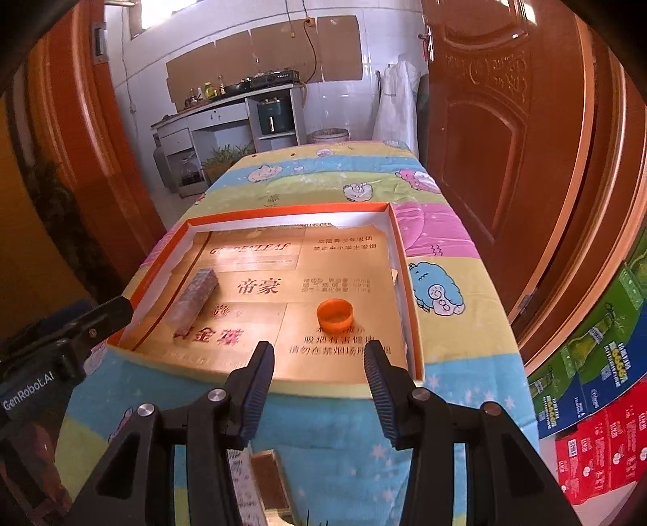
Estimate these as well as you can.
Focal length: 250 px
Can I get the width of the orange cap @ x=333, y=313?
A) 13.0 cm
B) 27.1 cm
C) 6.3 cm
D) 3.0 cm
D) 3.0 cm

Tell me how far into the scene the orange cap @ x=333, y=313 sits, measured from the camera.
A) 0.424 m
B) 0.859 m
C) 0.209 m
C) 0.209 m

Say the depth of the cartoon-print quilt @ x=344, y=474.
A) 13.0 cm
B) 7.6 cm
A) 13.0 cm

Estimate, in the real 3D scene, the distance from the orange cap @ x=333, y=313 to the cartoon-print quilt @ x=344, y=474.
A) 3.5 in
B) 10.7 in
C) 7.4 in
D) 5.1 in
D) 5.1 in

